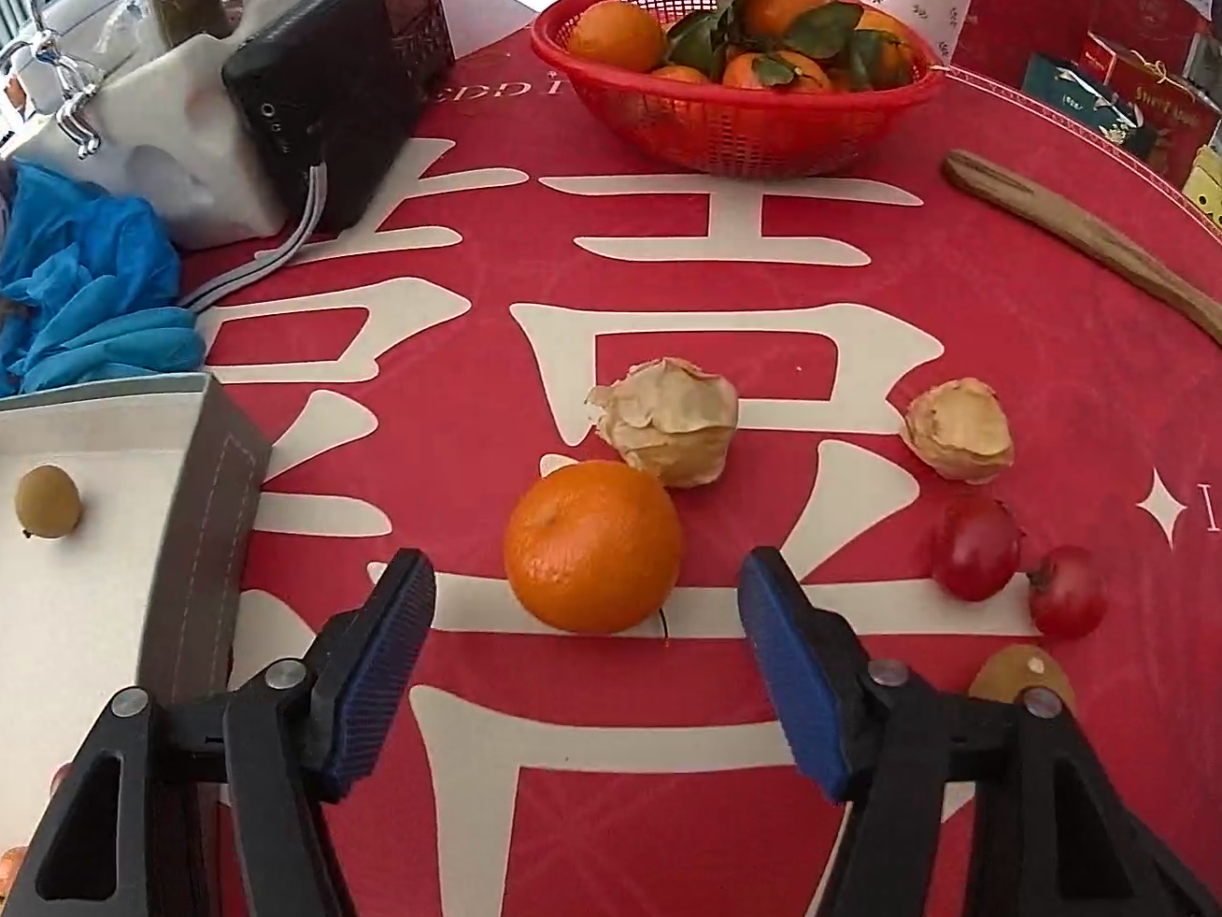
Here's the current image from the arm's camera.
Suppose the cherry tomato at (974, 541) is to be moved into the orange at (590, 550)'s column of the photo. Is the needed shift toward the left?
yes

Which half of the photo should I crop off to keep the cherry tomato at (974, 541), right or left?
left

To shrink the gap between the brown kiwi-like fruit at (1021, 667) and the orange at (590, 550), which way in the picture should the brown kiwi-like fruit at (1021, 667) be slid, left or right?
left

